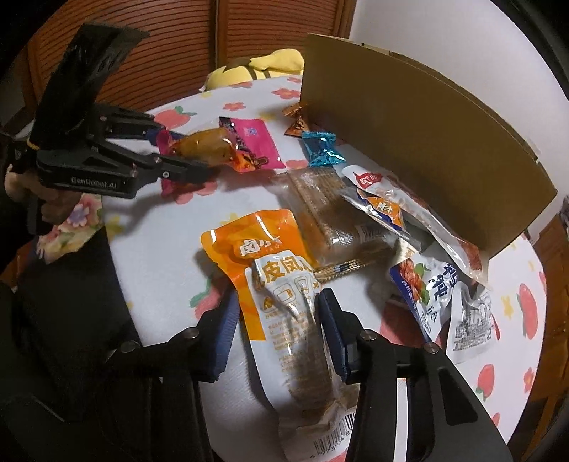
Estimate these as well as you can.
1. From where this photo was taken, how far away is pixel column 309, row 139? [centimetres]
around 21.5 centimetres
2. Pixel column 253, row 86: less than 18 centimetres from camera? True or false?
false
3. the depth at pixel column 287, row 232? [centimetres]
around 12.5 centimetres
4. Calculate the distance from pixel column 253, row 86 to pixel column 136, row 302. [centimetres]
around 38.2 centimetres
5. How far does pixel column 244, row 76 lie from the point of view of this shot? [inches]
around 20.0 inches
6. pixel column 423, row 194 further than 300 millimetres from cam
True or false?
false
